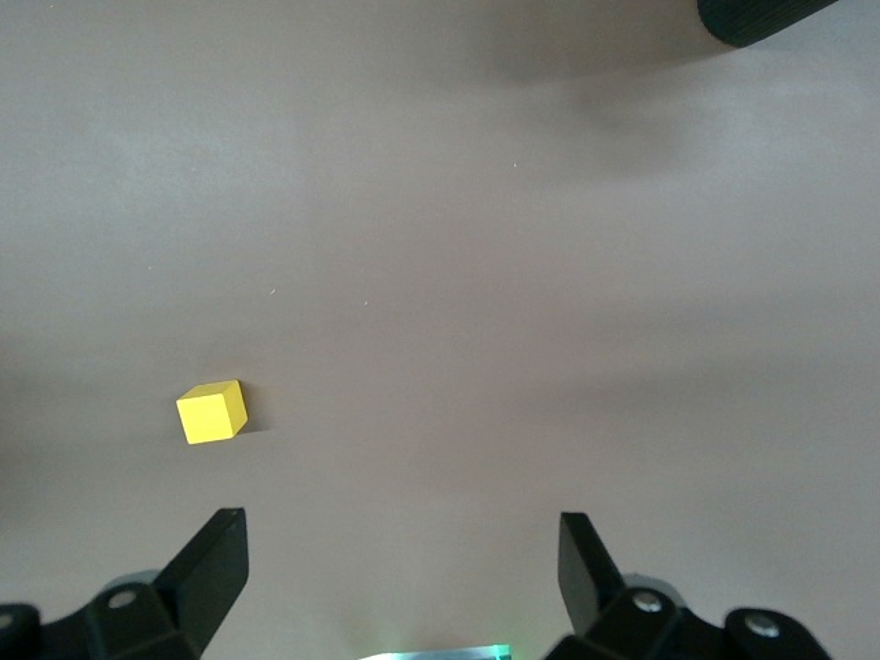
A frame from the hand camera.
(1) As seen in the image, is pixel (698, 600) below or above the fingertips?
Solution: Below.
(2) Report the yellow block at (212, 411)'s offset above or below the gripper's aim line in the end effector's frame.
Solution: 0.064 meters down.
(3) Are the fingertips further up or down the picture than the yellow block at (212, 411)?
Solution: Down.
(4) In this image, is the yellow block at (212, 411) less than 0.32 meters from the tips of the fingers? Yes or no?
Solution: No.
